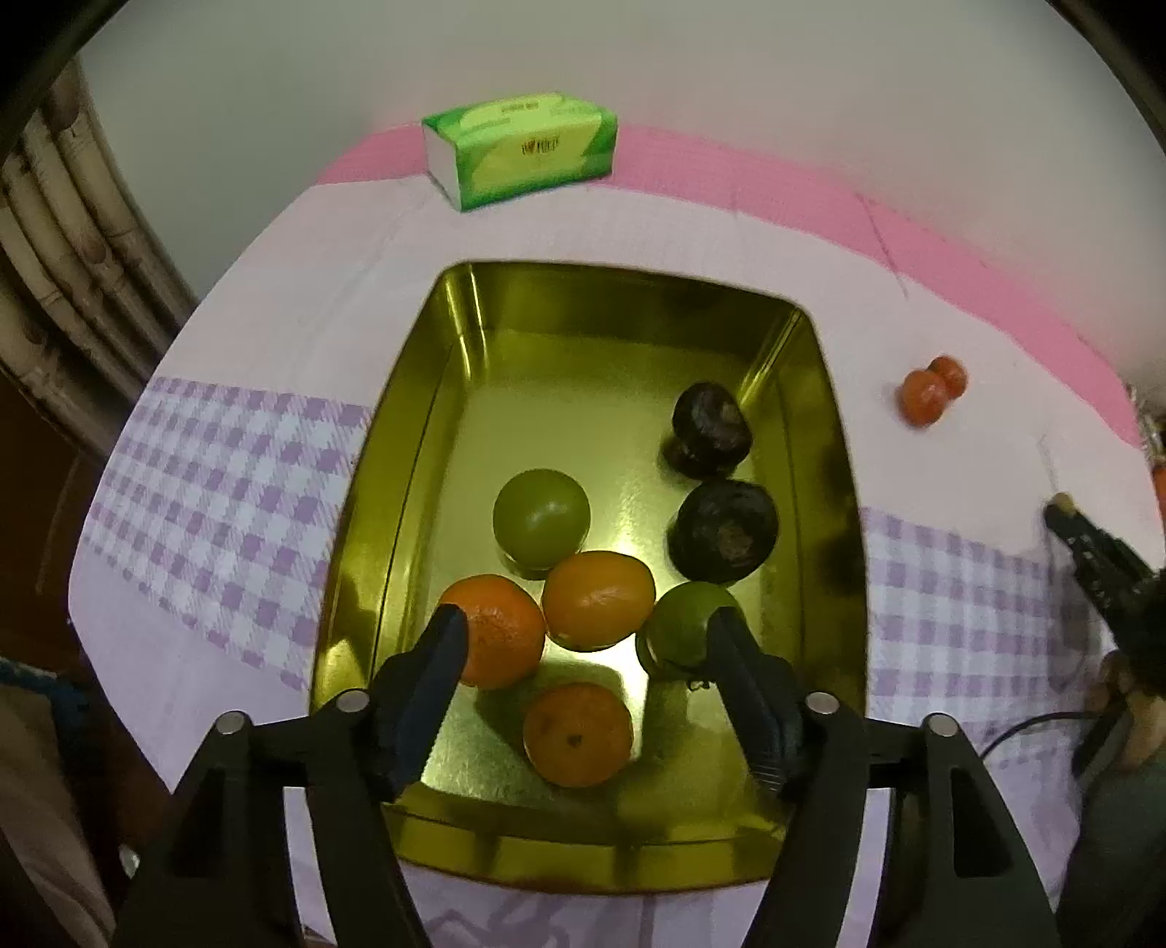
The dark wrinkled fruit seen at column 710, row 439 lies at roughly 17.5 cm from the camera.
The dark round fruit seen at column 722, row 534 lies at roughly 16.0 cm from the camera.
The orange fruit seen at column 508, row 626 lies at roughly 13.7 cm from the camera.
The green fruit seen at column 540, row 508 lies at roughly 15.3 cm from the camera.
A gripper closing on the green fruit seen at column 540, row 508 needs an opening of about 3.6 cm.
